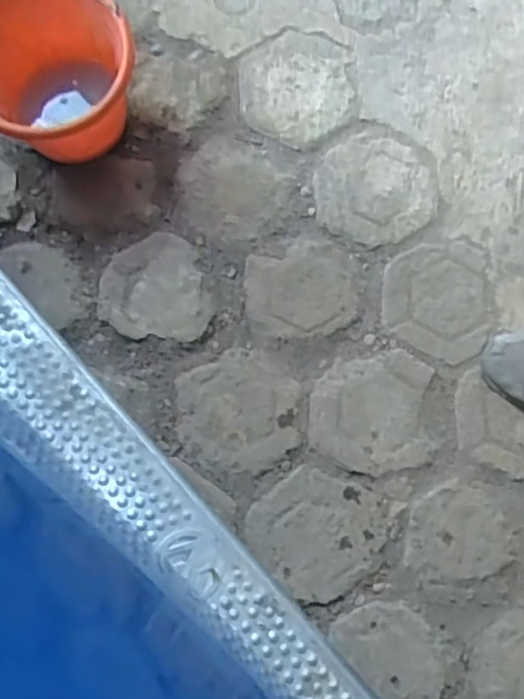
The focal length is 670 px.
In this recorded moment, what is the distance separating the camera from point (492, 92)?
107.5 centimetres

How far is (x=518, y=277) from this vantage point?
100.2 centimetres

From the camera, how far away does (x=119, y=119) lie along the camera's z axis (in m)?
1.004

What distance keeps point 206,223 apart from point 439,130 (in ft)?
1.299

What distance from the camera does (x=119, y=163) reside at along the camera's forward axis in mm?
1071

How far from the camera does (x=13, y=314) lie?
2.700 ft

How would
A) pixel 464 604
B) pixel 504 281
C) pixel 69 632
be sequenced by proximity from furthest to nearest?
pixel 504 281
pixel 464 604
pixel 69 632

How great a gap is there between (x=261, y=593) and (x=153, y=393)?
1.217 ft

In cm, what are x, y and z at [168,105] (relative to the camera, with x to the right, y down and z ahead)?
(-14.9, -38.9, 109.4)

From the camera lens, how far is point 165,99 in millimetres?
1101

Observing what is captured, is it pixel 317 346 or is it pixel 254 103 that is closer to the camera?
pixel 317 346

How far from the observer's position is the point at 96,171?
1.070m

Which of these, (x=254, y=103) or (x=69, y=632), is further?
(x=254, y=103)

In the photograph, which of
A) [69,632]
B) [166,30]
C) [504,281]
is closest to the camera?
[69,632]

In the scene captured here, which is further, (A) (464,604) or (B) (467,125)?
(B) (467,125)

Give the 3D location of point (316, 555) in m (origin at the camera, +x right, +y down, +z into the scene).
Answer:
(0.075, 0.283, 0.910)

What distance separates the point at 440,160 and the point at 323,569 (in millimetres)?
643

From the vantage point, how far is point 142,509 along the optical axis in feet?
2.454

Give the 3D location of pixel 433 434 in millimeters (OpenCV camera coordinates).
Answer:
(244, 121, 948)

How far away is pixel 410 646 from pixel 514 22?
3.238 ft

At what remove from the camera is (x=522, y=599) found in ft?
2.943

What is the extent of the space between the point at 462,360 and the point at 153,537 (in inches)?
20.06

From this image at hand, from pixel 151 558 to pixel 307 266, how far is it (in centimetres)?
52.1
